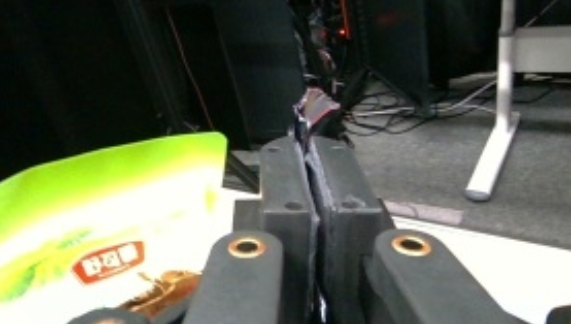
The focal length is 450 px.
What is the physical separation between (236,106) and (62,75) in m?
0.628

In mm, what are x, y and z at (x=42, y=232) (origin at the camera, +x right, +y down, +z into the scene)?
(-122, 35, 220)

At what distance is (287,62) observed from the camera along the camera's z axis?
1545 millimetres

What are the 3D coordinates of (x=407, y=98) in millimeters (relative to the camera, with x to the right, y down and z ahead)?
(485, -258, 1809)

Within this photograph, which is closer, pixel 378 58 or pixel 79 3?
pixel 79 3

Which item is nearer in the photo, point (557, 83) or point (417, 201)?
point (417, 201)

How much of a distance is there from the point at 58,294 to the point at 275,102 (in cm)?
144.4

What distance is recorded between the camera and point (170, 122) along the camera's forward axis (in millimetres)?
1476

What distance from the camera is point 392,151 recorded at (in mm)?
1672

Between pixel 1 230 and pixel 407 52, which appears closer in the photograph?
pixel 1 230

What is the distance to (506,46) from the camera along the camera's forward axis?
56.36 inches

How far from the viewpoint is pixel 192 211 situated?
0.252 m

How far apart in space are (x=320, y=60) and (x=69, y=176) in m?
1.583

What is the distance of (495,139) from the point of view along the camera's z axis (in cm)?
156.0

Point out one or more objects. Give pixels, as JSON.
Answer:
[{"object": "red packet", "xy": [316, 112]}]

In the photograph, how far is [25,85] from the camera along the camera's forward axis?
1.148m

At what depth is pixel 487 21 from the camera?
177.6cm

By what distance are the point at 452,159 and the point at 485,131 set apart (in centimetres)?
22.0
